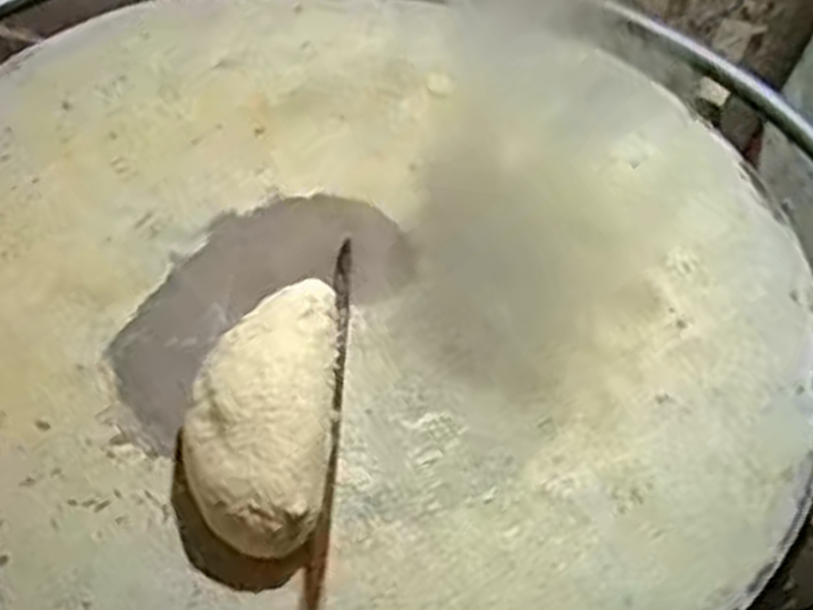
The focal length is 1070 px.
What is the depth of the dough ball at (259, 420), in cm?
61.2
